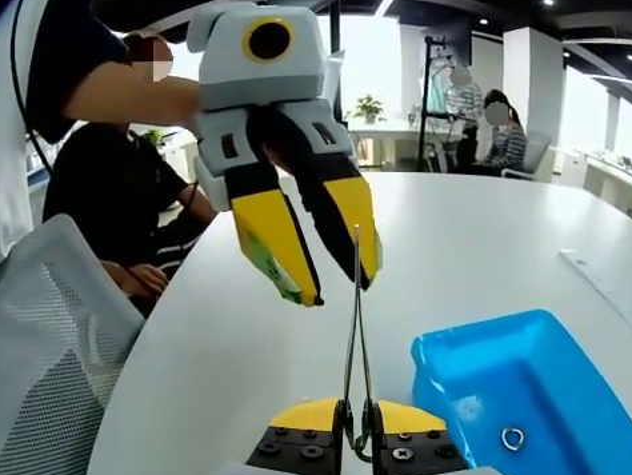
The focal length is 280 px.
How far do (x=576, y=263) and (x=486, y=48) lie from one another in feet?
15.43

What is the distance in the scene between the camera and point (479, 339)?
0.16 metres

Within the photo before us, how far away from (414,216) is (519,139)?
1.91 meters

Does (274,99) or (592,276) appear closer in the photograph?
(274,99)

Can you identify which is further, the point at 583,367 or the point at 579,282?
the point at 579,282

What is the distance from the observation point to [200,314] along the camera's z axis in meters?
0.27

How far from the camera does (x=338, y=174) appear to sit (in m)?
0.12

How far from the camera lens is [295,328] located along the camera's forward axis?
246 mm

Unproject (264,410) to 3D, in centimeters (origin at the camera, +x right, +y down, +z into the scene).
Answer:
(-4.1, 12.0, 17.1)

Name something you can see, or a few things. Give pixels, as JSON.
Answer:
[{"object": "mesh chair", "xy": [26, 376]}]

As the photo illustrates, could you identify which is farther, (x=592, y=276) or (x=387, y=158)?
(x=387, y=158)

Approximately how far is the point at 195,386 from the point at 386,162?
127.15 inches

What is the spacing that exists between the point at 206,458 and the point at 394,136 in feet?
7.60

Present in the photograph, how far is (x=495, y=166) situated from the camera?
70.06 inches

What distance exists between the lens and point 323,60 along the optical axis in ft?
0.49

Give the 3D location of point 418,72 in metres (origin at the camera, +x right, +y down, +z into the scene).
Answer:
(1.381, -2.516, 3.485)

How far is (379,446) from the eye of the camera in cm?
6.8

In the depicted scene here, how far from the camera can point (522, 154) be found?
164.8 centimetres
